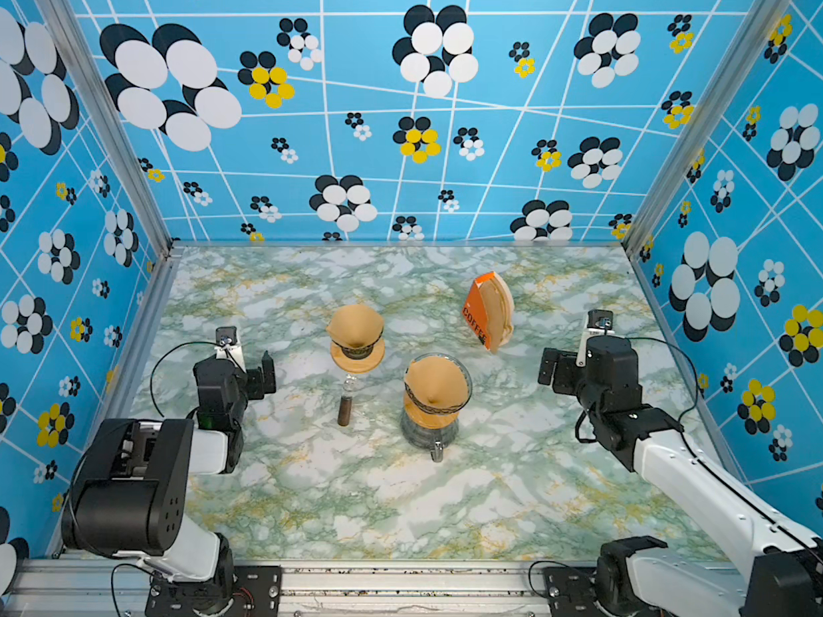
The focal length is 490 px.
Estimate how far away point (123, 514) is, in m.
0.45
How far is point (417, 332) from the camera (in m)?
1.07
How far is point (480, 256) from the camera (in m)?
1.21
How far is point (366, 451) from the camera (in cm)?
89.9
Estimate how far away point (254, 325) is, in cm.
108.2
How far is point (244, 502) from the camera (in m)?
0.84
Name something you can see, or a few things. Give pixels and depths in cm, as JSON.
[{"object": "glass server with wooden handle", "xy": [345, 405], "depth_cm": 87.8}, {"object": "clear glass dripper", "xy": [439, 383], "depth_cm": 82.9}, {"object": "green glass dripper", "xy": [352, 352], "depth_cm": 89.8}, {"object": "wooden ring dripper holder", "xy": [367, 364], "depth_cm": 88.0}, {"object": "orange coffee filter pack", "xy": [489, 302], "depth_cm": 102.3}]
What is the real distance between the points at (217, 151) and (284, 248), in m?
0.28
